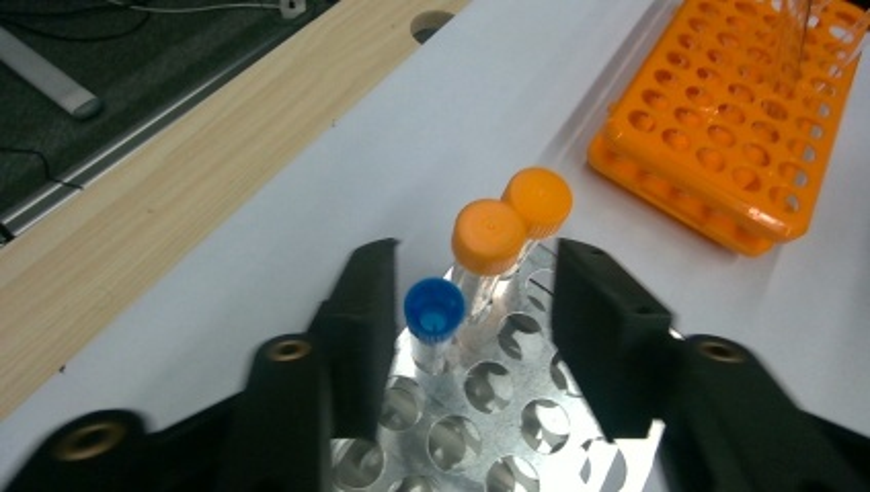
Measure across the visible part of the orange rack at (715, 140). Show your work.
Real size ≈ 12.3 cm
Opposite edges: (651, 51), (831, 149)
Size in the image = √((831 − 651)² + (149 − 51)²) = 205 px
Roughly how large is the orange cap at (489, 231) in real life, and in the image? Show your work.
Real size ≈ 2.2 cm
Opposite edges: (473, 272), (501, 201)
Size in the image = √((501 − 473)² + (272 − 201)²) = 76 px
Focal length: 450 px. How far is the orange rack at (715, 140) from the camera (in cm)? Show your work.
Distance = focal length × real size ÷ size in the image = 450 × 12.3 ÷ 205 = 27.0 cm
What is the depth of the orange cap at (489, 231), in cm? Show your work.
Distance = focal length × real size ÷ size in the image = 450 × 2.2 ÷ 76 = 13.0 cm
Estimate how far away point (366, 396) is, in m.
0.078
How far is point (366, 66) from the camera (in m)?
0.353
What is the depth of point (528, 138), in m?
0.311
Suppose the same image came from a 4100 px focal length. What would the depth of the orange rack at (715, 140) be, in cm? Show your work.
Distance = focal length × real size ÷ size in the image = 4100 × 12.3 ÷ 205 = 246.0 cm
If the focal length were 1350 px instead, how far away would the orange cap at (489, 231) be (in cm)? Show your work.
Distance = focal length × real size ÷ size in the image = 1350 × 2.2 ÷ 76 = 39.1 cm
